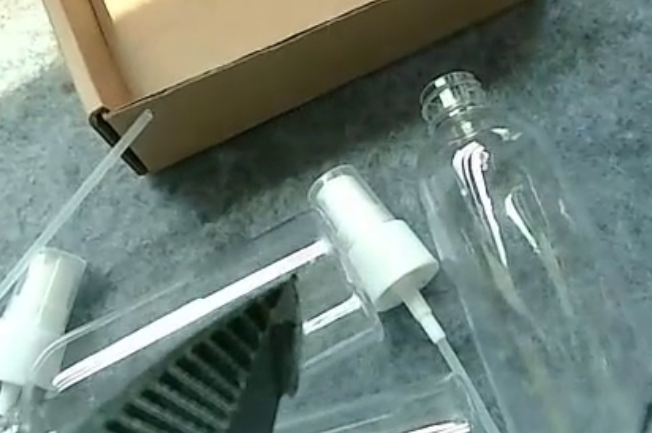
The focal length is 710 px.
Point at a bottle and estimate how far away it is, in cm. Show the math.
Position in the image: (516, 244)
Endpoints: (458, 292), (597, 238)
Span in the image = sqrt((597 - 458)^2 + (292 - 238)^2) = 149 px
Physical span: about 4.4 cm
Depth = focal length * physical span / span in the image = 710 * 4.4 / 149 = 21.0 cm
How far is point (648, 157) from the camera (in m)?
0.217
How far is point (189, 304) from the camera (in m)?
0.221
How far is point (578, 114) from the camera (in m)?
0.225
